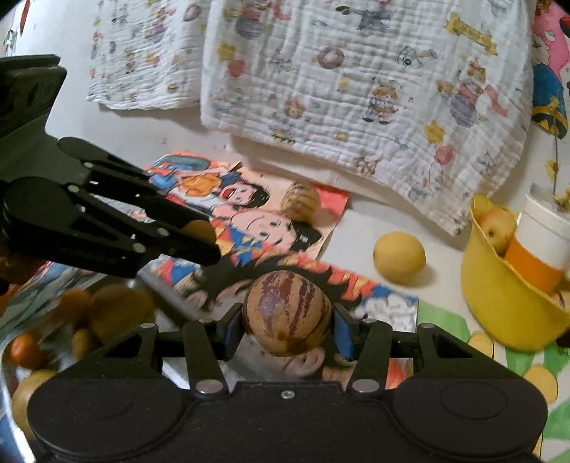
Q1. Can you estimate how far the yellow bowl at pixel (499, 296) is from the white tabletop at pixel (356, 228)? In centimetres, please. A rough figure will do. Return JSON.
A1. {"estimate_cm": 22}

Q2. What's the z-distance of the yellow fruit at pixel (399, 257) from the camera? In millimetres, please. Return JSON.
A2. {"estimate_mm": 264}

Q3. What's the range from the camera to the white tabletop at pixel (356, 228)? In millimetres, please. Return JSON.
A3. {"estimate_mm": 367}

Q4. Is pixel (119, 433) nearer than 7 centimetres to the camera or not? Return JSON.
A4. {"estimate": true}

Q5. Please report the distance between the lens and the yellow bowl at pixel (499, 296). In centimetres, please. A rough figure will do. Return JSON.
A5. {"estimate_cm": 19}

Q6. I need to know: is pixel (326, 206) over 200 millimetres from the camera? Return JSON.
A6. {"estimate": true}

